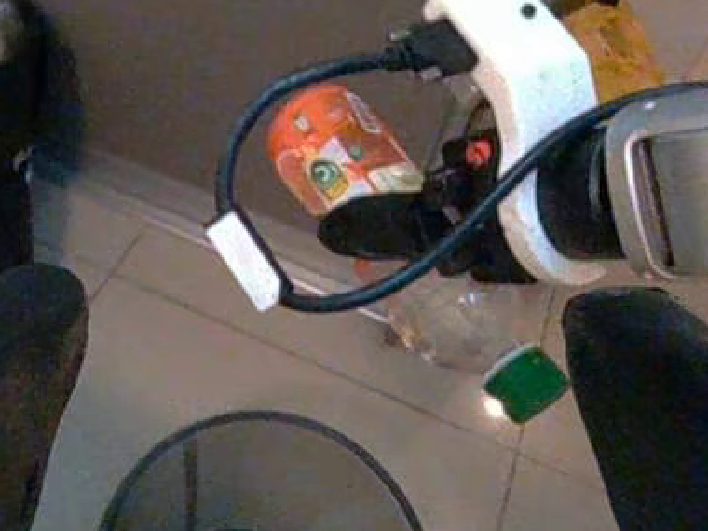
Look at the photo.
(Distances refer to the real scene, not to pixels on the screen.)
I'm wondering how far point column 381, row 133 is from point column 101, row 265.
The distance is about 670 mm.
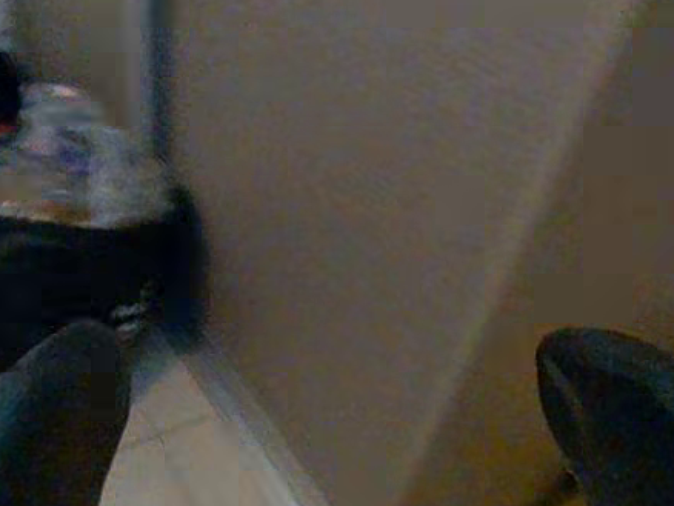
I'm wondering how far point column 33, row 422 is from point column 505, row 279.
The distance is about 370 mm.
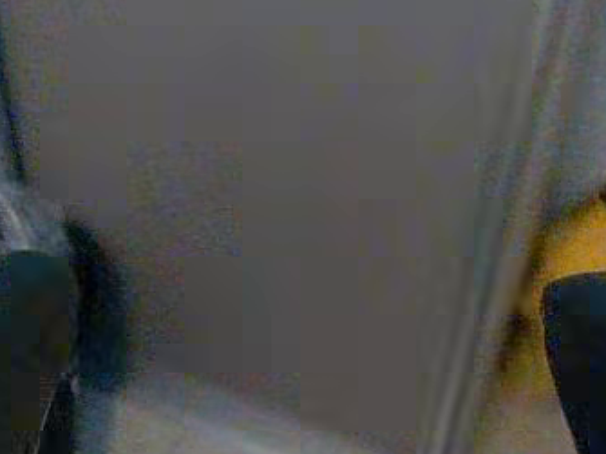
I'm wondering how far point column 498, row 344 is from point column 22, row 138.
The distance is about 608 mm.
